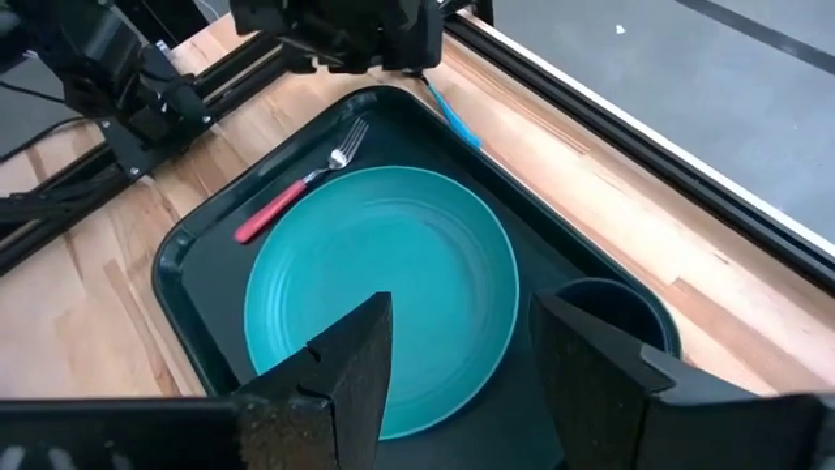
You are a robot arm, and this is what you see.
> After mirroring the image left-to-right, on which side of the gripper, right or left, would the dark cup sit?
[a] left
[b] right
[a]
> Taking max over x of the image's centre point and the dark cup, which would be picked, the centre or the object?
[a] the centre
[b] the object
[b]
